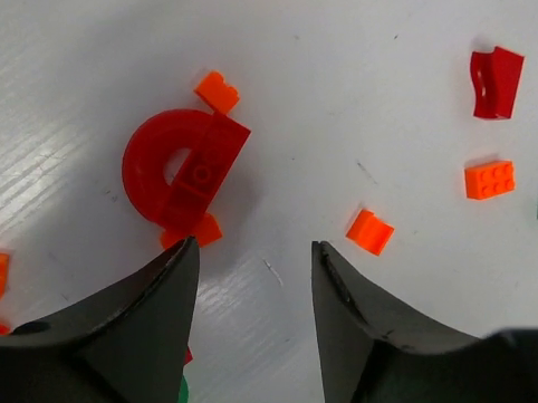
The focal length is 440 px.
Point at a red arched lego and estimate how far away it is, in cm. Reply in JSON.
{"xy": [176, 205], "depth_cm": 16.3}
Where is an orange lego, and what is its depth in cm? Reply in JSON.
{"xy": [489, 180], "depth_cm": 22.5}
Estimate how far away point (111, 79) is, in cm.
16.6
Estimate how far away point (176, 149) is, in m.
0.172
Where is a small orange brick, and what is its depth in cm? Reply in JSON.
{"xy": [221, 96], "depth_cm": 17.7}
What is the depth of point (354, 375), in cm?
7.7
